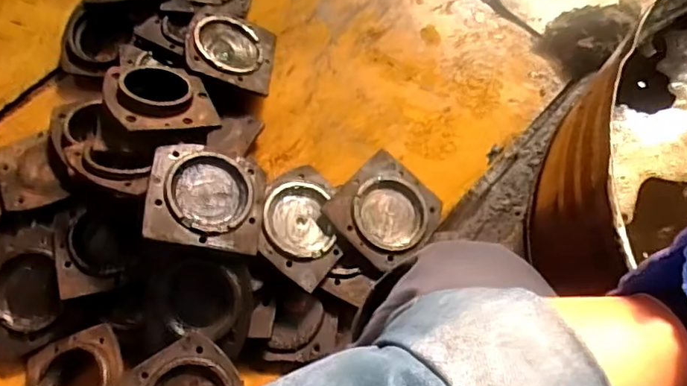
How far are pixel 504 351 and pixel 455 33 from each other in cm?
86.7

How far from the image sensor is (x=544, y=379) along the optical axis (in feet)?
0.73

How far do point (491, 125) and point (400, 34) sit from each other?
247 mm

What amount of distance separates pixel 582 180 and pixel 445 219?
364 mm

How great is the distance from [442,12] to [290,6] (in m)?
0.29

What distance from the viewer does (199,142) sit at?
81.9 cm

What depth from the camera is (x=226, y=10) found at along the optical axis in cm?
102.4

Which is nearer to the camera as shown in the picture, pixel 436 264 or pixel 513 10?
pixel 436 264

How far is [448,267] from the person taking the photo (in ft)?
1.02

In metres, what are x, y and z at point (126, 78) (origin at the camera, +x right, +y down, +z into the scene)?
(-0.325, -0.171, 0.807)

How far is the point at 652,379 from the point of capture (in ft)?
0.79

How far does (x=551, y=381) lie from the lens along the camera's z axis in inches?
8.82

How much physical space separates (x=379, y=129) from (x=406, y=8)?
0.888 feet

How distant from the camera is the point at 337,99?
96.8 cm

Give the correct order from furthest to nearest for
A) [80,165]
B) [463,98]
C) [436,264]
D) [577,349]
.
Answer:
[463,98]
[80,165]
[436,264]
[577,349]

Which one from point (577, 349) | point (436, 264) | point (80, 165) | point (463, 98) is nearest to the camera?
point (577, 349)

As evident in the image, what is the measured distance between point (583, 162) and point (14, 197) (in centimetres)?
88.9

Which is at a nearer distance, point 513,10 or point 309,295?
point 309,295

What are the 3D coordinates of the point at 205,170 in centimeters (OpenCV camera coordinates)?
(-20.1, -3.3, 78.7)

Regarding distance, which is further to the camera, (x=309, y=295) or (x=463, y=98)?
(x=463, y=98)

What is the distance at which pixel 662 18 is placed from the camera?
1.973 ft

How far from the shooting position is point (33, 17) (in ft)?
3.69

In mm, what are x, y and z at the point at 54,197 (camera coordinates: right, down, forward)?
(-493, 8, 922)
